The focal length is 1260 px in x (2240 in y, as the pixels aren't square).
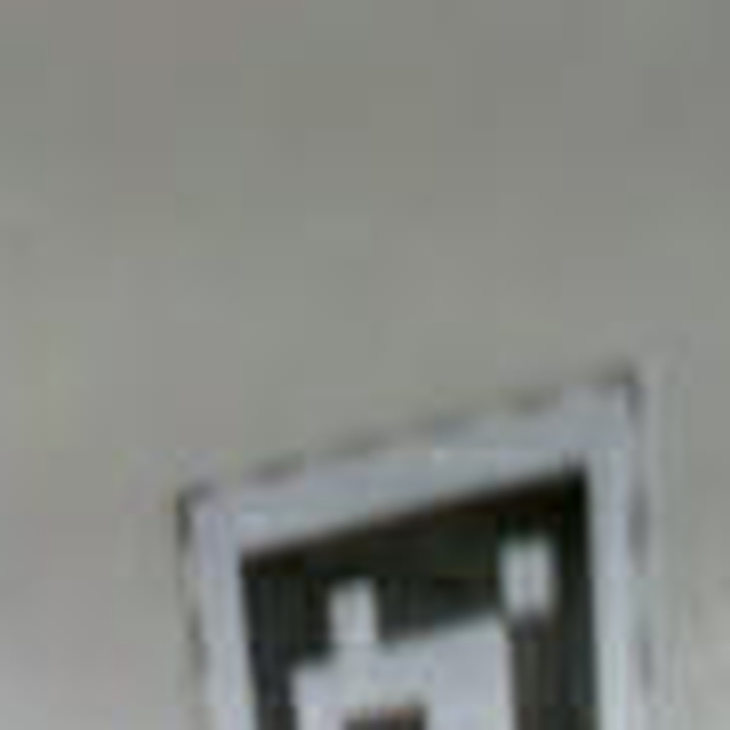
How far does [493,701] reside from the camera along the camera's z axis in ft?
0.253

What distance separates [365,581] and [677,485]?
18mm

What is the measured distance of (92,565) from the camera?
0.071m

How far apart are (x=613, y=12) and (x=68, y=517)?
0.033 meters

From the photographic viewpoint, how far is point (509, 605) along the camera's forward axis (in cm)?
7.5

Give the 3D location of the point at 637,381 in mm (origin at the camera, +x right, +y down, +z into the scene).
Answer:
(15, 0, 72)

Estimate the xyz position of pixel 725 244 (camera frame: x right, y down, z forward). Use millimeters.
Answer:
(19, -4, 70)

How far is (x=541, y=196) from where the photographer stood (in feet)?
0.225

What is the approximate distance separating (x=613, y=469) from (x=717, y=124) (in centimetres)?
1.2

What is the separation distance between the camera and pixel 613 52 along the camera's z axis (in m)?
0.067

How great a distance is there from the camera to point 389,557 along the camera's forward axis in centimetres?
7.4

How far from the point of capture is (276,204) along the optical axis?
67 mm

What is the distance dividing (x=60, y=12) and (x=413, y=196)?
1.9cm

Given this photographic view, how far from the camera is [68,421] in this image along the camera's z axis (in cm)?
6.8

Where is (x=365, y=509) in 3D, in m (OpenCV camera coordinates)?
(0.000, 0.005, 0.072)

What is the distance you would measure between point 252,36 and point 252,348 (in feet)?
0.033

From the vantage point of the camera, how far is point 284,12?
2.52 inches
